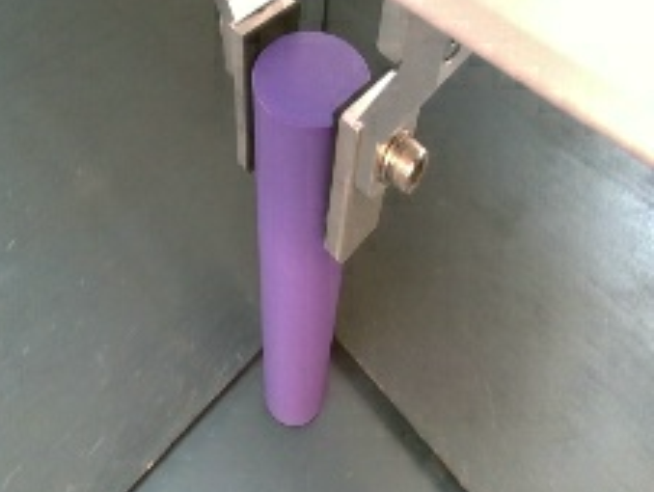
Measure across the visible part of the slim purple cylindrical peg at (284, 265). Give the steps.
True span ~ 14.4 cm
Opposite edges: (266, 400), (316, 33)
Apparent span = sqrt((316 - 266)**2 + (400 - 33)**2) = 370 px
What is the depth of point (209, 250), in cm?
23.2
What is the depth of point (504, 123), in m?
0.208
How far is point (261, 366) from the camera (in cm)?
25.4
